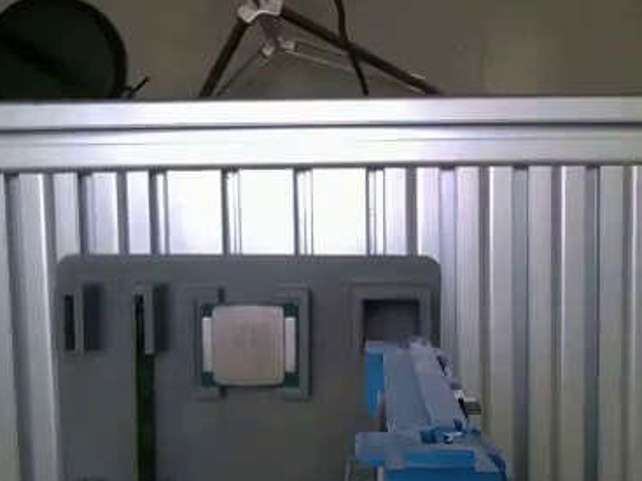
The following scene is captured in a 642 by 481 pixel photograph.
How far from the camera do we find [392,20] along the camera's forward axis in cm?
121.1

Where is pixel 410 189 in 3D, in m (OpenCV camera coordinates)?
(0.050, -0.028, 0.391)

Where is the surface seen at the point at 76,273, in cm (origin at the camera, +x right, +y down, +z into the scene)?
(-13.0, 1.8, 37.8)

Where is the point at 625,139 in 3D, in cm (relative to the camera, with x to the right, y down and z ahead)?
(17.4, -5.8, 38.7)

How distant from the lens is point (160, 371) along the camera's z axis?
1.229 ft

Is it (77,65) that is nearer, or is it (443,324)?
(443,324)

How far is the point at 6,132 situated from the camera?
0.398 meters

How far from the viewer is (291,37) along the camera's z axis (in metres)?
1.162

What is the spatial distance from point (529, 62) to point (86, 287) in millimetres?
1016

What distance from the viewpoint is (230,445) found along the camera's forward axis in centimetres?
37.2

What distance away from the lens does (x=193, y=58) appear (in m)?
1.234

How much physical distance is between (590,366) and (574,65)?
0.937 m

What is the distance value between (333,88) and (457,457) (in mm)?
1100

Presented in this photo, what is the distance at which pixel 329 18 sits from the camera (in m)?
1.218

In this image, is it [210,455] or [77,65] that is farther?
[77,65]

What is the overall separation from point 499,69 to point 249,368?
3.191ft

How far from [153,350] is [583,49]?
3.500ft

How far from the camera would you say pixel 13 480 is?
0.387 meters

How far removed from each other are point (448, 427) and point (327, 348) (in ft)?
0.724

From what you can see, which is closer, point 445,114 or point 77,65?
point 445,114

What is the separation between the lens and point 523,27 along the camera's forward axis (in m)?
1.198
